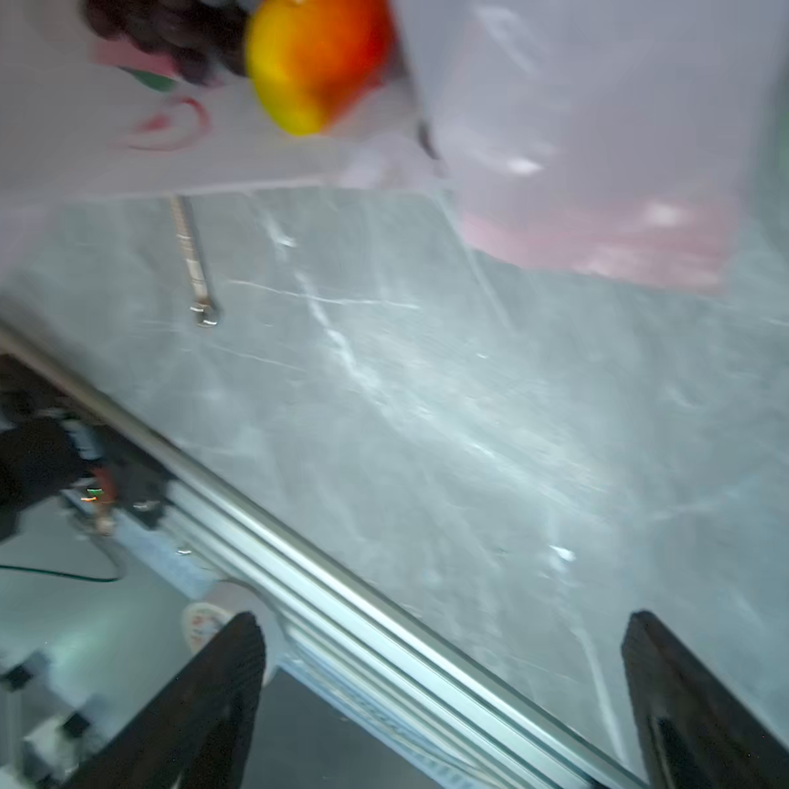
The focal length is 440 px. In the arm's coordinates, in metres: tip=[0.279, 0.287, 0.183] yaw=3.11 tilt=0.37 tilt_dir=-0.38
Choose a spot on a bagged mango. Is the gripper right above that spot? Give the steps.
Bagged mango: at (312, 61)
Where the gripper would land: (551, 377)
Error right in the image ≈ -0.100 m
Error up in the image ≈ 0.136 m
Image right, in the arm's axes = (cos(yaw), sin(yaw)) = (cos(3.11), sin(3.11)) = (-1.000, 0.032)
Image up, in the arm's axes = (-sin(yaw), cos(yaw)) = (-0.032, -1.000)
Move = error right × image right + error up × image up = -0.100 × (-1.000, 0.032) + 0.136 × (-0.032, -1.000) = (0.096, -0.139) m
Target = tip + move = (0.279, 0.287) + (0.096, -0.139) = (0.375, 0.148) m
Length of the move = √(0.096² + (-0.139)²) = 0.169 m
Lined up (within 0.02 m)? 0.169 ≥ 0.02, so no
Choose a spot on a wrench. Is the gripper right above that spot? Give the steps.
Wrench: at (191, 252)
Where the gripper would land: (551, 377)
Error right in the image ≈ -0.241 m
Error up in the image ≈ 0.057 m
Image right, in the arm's axes = (cos(yaw), sin(yaw)) = (cos(3.11), sin(3.11)) = (-1.000, 0.032)
Image up, in the arm's axes = (-sin(yaw), cos(yaw)) = (-0.032, -1.000)
Move = error right × image right + error up × image up = -0.241 × (-1.000, 0.032) + 0.057 × (-0.032, -1.000) = (0.239, -0.065) m
Target = tip + move = (0.279, 0.287) + (0.239, -0.065) = (0.518, 0.222) m
Length of the move = √(0.239² + (-0.065)²) = 0.248 m
Lined up (within 0.02 m)? 0.248 ≥ 0.02, so no
